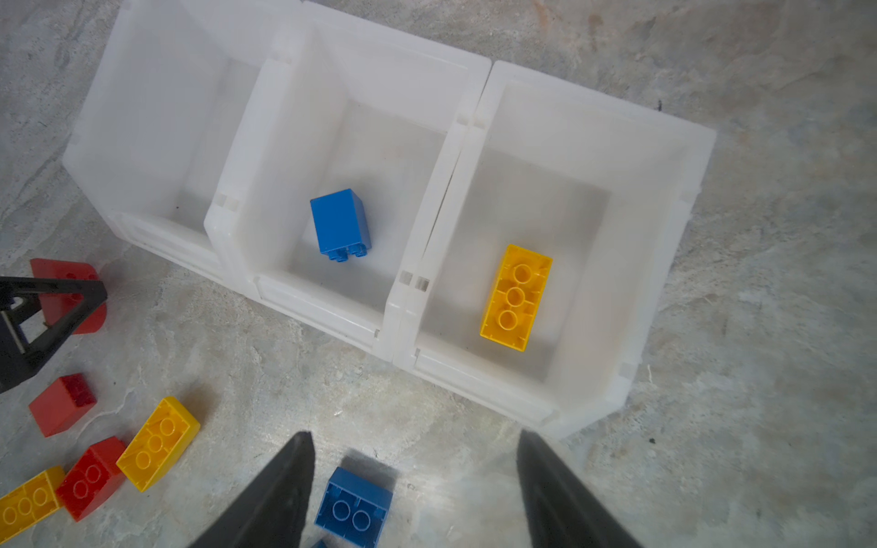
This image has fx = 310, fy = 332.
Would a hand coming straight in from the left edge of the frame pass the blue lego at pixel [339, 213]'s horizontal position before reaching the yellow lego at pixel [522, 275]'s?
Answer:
Yes
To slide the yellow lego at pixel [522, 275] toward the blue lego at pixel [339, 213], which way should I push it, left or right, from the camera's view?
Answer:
Left
